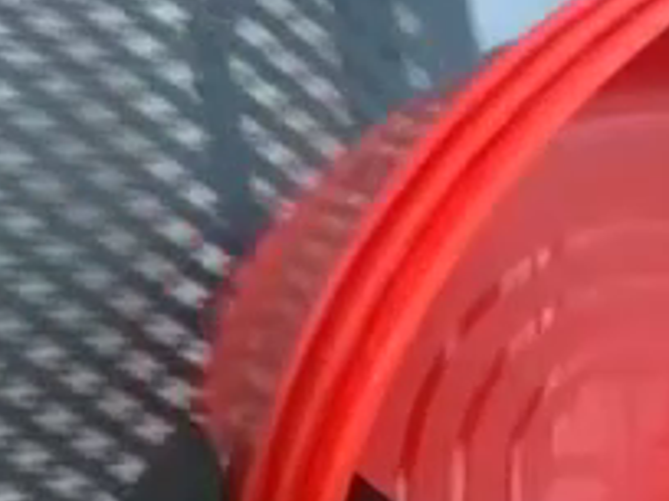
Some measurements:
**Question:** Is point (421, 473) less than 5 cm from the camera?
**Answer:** no

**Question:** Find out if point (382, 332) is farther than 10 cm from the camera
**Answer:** no

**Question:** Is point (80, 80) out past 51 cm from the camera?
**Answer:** no

